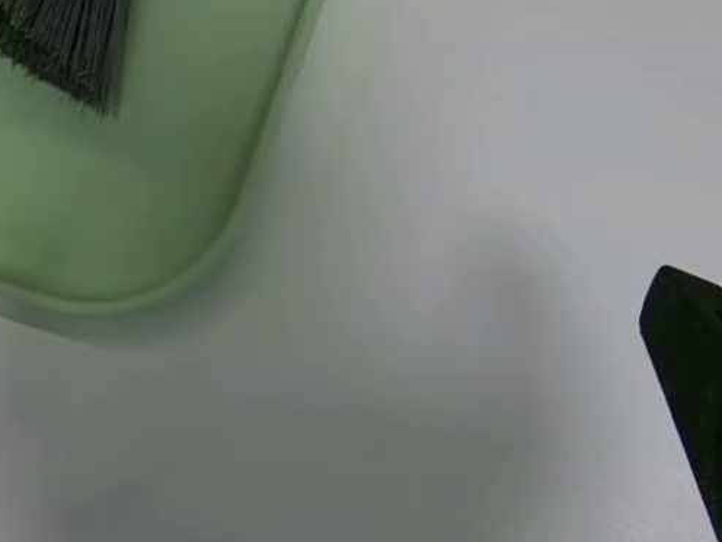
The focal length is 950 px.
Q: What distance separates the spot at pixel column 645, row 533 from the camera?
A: About 196 mm from the camera.
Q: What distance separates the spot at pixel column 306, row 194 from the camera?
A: About 216 mm from the camera.
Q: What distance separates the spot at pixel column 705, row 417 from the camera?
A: About 108 mm from the camera.
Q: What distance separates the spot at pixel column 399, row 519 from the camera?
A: About 197 mm from the camera.
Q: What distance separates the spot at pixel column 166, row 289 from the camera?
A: About 203 mm from the camera.
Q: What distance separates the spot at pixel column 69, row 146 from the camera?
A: About 218 mm from the camera.
